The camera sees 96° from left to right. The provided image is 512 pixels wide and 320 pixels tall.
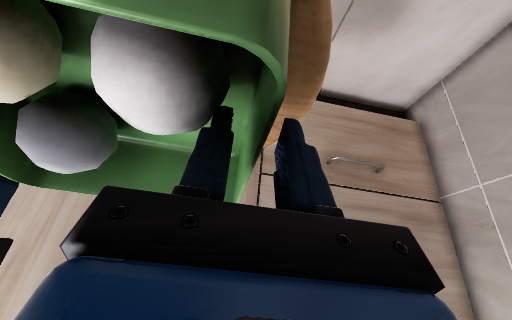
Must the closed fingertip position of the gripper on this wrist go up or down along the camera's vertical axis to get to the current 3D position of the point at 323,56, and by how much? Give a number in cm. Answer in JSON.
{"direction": "up", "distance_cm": 4.6}

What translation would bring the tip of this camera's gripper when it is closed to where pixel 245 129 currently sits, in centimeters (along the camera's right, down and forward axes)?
(-0.9, -0.9, 6.0)

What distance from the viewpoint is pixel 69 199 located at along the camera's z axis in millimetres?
453

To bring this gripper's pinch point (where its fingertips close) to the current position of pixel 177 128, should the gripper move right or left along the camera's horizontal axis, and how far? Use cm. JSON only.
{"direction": "left", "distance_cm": 3.8}

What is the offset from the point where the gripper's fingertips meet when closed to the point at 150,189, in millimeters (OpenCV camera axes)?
(-106, 49, 80)

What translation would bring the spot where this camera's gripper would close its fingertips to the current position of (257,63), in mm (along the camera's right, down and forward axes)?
(1, -43, -4)

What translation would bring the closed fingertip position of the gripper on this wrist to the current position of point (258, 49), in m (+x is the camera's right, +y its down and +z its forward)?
(0.001, -0.012, -0.088)

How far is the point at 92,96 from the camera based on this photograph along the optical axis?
0.20 m

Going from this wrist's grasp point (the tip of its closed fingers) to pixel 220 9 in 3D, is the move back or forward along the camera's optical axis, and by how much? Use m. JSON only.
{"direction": "back", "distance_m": 0.087}

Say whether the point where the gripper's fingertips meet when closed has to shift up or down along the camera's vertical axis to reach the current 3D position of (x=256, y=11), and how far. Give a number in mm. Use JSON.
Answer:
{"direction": "up", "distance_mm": 25}

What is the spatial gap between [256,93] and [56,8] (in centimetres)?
12.4

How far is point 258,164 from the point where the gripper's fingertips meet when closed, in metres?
0.41

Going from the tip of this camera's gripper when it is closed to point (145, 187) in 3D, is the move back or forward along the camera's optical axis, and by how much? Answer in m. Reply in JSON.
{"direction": "forward", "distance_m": 0.080}

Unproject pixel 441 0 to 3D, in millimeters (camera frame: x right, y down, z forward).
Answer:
(405, -348, 502)

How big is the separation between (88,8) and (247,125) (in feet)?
0.49

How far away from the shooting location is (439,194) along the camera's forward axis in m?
0.63

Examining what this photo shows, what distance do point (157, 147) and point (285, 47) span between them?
214mm

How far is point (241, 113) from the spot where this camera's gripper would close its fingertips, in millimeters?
50

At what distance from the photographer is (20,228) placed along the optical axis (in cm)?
41.7

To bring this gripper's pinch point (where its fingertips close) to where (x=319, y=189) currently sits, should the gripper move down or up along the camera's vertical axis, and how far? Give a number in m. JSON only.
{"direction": "down", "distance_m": 0.031}
